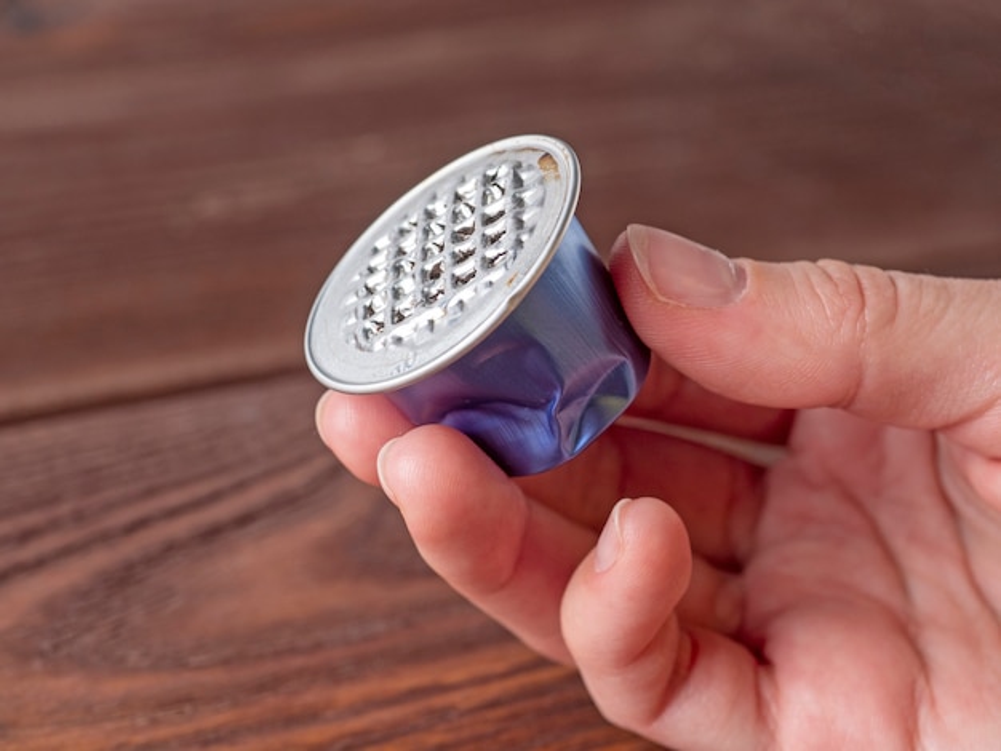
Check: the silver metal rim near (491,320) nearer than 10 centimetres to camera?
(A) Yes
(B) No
(B) No
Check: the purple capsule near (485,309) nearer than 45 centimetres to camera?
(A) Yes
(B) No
(A) Yes
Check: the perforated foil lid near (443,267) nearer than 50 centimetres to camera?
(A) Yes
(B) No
(A) Yes
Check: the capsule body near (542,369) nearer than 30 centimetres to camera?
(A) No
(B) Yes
(B) Yes
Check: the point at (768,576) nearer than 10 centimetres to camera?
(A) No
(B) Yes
(A) No
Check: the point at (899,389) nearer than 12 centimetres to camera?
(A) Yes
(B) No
(B) No
